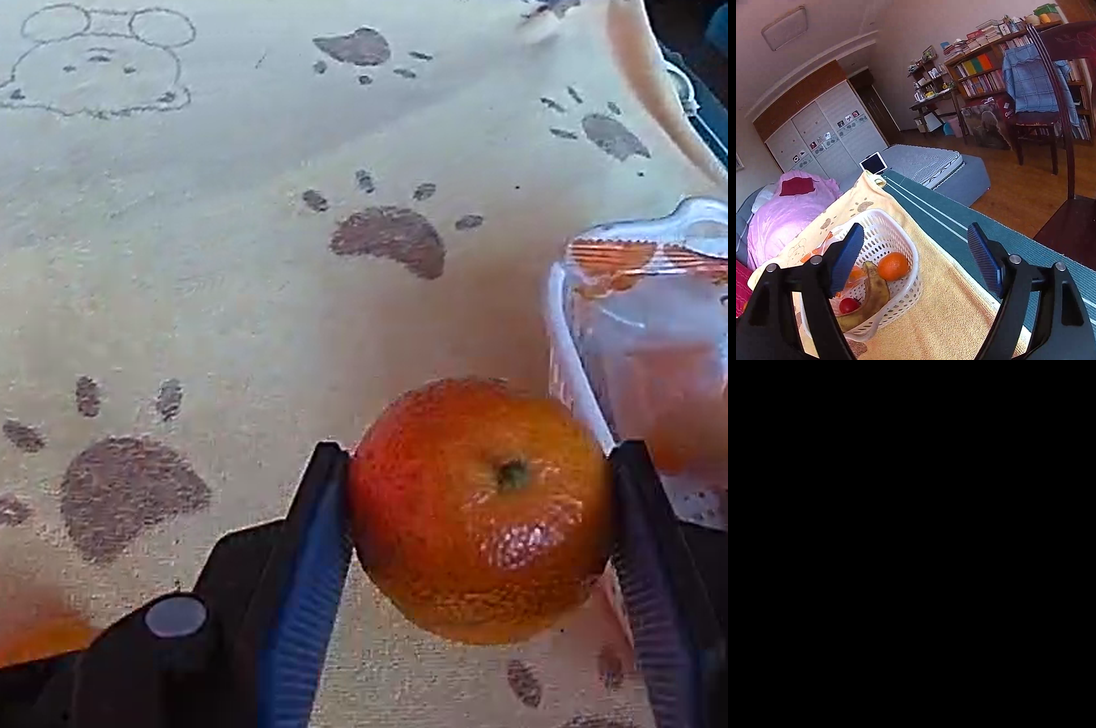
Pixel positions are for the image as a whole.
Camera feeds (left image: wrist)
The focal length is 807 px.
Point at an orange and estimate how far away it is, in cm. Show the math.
Position in the image: (481, 508)
Edges: (351, 519), (610, 503)
Span in pixels = √((610 - 351)² + (519 - 503)²) = 259 px
Physical span ≈ 3.5 cm
Distance = focal length · physical span / span in pixels = 807 · 3.5 / 259 = 10.9 cm
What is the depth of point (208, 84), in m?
0.379
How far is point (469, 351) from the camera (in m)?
0.291
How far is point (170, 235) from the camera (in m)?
0.289
